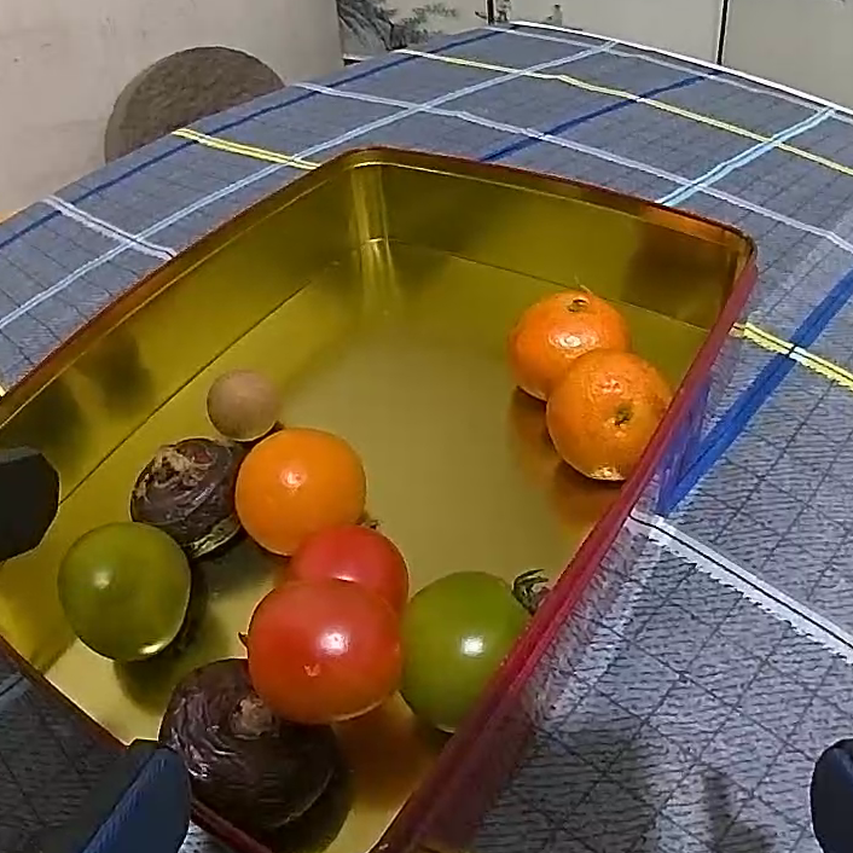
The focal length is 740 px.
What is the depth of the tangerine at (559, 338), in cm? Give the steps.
Real size ≈ 3.9 cm
Endpoints: (511, 368), (613, 306)
Size in the image = √((613 − 511)² + (368 − 306)²) = 119 px
Distance = focal length × real size / size in the image = 740 × 3.9 / 119 = 24.3 cm
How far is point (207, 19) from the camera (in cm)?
128.3
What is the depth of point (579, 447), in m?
0.21
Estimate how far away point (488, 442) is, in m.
0.24
